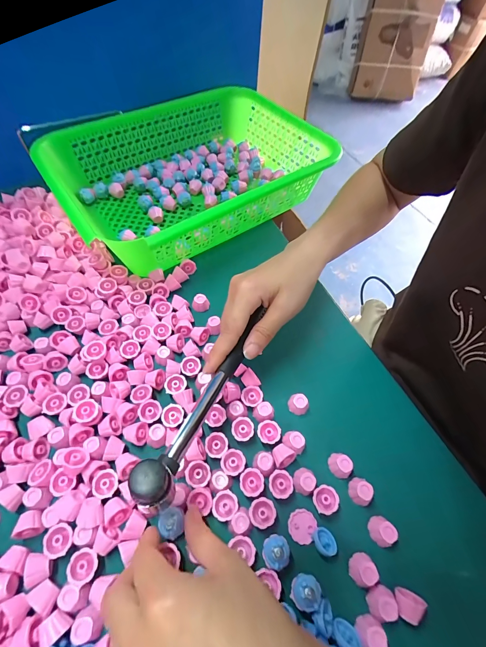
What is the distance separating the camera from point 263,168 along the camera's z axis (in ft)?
1.593

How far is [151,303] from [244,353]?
0.471 ft

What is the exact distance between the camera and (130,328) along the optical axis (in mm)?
319

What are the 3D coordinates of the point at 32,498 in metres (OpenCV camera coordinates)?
(-0.167, 0.140, 0.232)

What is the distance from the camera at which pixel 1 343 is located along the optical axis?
305mm

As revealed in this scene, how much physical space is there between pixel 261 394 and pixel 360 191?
0.266 m

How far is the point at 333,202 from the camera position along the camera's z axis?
353mm

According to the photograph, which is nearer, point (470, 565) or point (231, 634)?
point (231, 634)

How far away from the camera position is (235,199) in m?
0.333

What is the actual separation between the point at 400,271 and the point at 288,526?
1351 millimetres

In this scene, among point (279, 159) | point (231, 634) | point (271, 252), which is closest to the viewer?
point (231, 634)

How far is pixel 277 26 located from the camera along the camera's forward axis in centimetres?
65.4

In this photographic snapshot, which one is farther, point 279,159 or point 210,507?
point 279,159

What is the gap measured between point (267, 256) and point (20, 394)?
33.1 cm

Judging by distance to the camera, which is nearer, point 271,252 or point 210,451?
point 210,451

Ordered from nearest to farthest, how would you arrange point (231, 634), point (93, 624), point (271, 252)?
1. point (231, 634)
2. point (93, 624)
3. point (271, 252)

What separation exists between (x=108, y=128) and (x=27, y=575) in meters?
0.507

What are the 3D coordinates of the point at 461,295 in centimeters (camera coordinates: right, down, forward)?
(17.6, -2.3, 23.4)

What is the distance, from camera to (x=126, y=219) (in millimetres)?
424

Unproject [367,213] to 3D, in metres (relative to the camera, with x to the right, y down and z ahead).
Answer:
(0.146, -0.129, 0.341)

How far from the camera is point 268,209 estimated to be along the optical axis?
1.334 feet

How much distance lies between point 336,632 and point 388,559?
0.063 metres

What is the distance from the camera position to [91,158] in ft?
1.418
